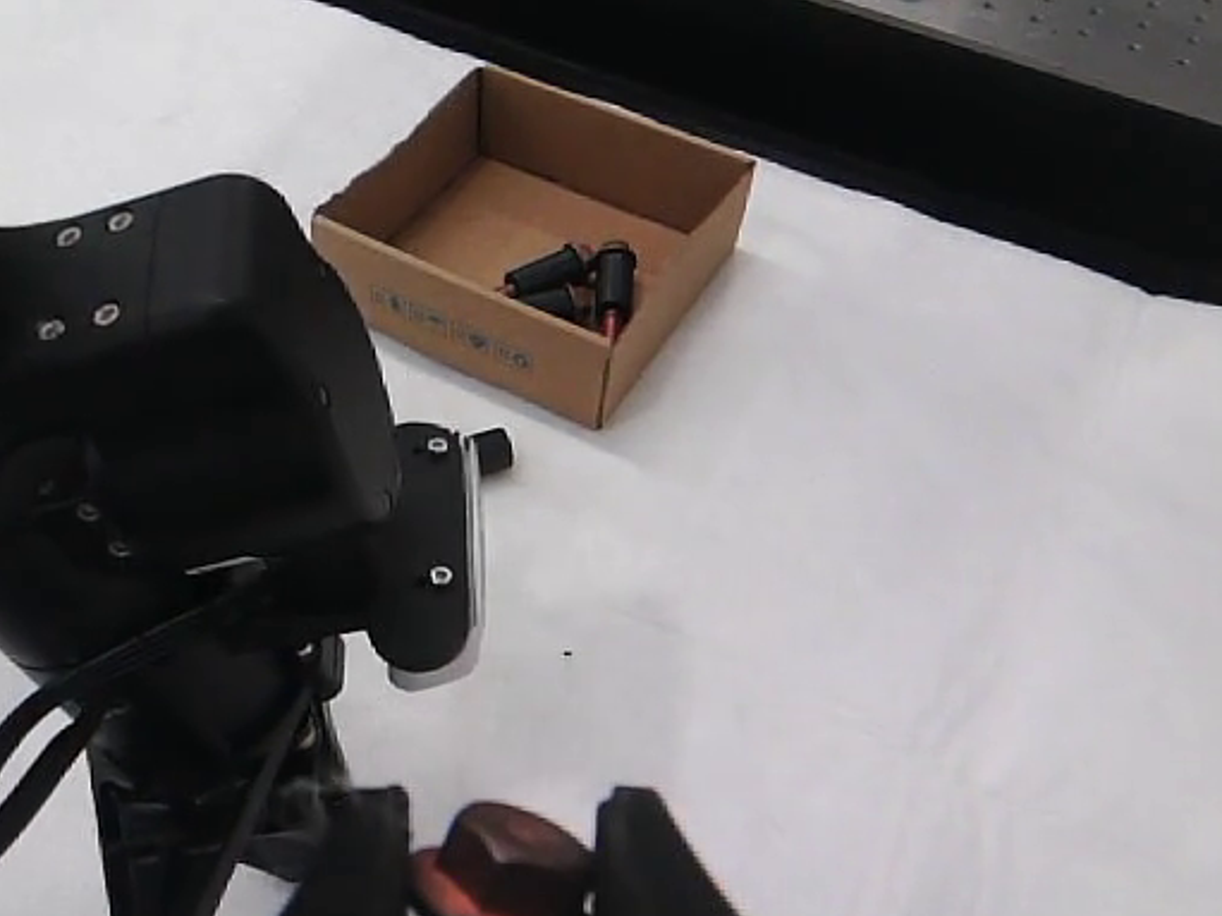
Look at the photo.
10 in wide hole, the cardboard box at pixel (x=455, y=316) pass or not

yes

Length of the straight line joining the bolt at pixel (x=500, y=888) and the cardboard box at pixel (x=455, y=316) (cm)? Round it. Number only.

43

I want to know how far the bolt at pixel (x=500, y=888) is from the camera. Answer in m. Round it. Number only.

0.10

